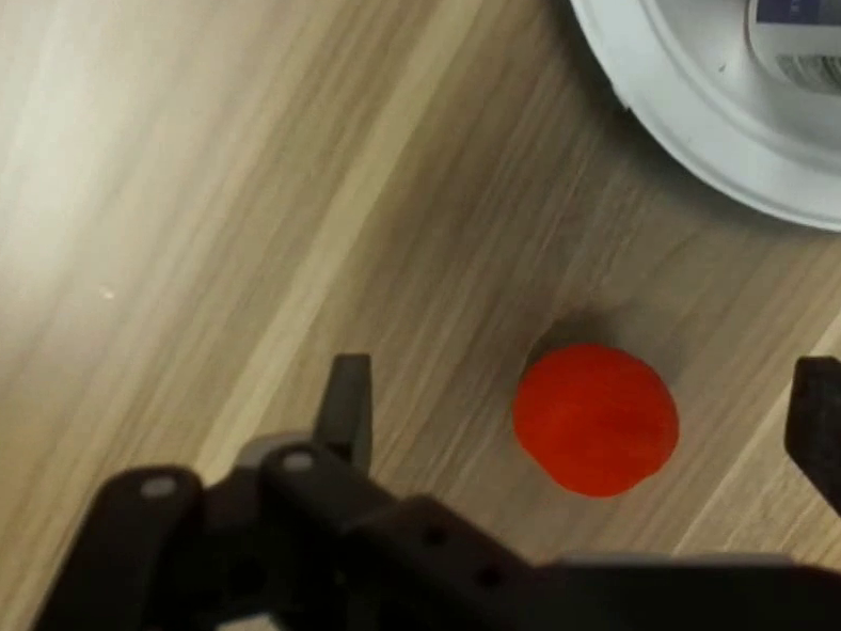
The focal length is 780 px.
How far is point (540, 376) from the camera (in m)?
0.224
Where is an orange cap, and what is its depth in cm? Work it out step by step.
Location: (596, 415)
Opposite edges: (540, 358), (650, 474)
Apparent span = sqrt((650 - 540)**2 + (474 - 358)**2) = 160 px
Physical span ~ 4.3 cm
Depth = focal length * physical span / apparent span = 780 * 4.3 / 160 = 21.0 cm
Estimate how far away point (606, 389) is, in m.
0.212
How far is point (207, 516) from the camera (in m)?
0.109
